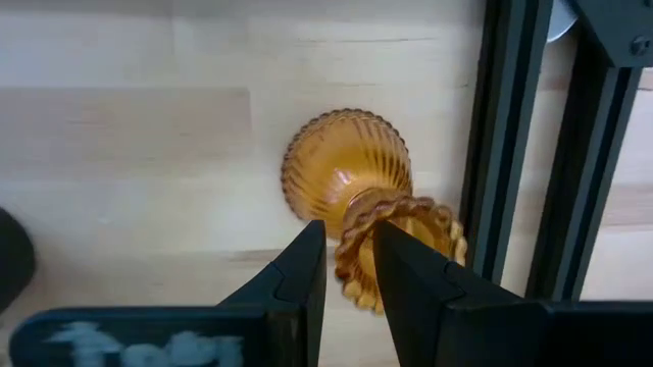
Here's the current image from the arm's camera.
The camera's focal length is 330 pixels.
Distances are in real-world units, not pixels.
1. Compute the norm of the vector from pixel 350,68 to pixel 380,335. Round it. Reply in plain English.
It comes to 7 inches.
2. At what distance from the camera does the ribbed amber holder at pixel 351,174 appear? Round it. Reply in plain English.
The camera is 6 inches from the ribbed amber holder at pixel 351,174.
